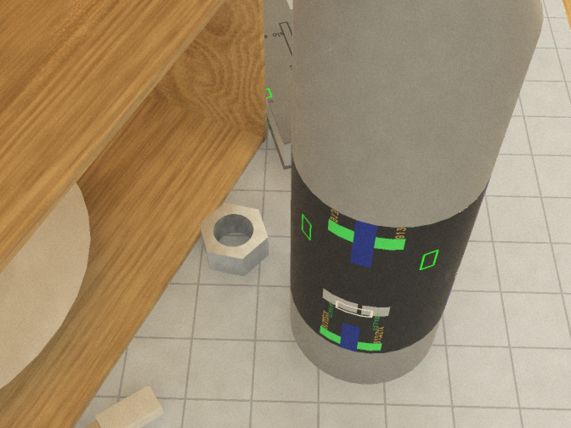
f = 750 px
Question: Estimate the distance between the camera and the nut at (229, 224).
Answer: 482 millimetres

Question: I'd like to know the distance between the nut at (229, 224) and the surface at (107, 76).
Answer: 153 millimetres

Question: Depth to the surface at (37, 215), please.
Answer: 308 millimetres

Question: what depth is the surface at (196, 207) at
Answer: 495 millimetres

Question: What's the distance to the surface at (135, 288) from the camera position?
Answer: 459 millimetres

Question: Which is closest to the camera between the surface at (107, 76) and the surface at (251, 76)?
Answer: the surface at (107, 76)

